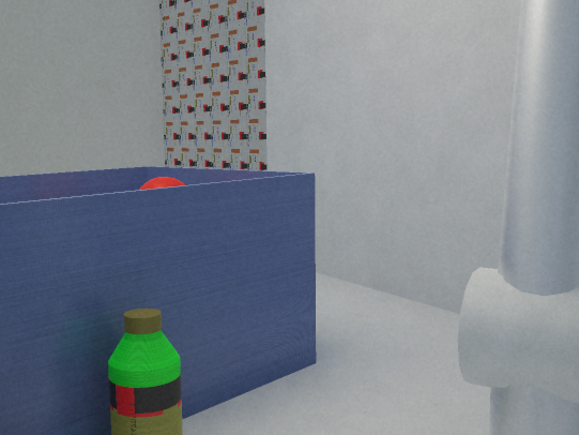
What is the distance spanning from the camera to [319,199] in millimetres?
1250

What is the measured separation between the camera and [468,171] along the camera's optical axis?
96.2 cm

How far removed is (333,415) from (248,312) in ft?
0.429

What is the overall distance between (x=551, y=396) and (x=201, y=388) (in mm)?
336

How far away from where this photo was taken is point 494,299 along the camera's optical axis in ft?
1.431

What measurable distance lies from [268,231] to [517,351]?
0.334m

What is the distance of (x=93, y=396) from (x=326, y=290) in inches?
24.52

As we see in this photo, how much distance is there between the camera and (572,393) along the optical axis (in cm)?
41.9

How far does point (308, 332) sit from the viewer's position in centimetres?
77.5

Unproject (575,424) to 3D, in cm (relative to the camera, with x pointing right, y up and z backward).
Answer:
(17.4, -12.7, -43.1)

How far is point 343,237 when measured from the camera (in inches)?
47.35

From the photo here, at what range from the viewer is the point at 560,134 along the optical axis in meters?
0.432

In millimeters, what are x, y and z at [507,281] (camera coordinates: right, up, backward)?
(138, -40, -444)

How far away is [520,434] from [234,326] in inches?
12.42

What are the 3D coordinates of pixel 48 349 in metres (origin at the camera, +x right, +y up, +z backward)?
(-0.189, -0.104, -0.520)

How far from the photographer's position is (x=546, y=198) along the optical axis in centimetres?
43.2

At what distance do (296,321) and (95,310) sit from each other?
10.58 inches

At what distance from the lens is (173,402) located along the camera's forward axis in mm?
534
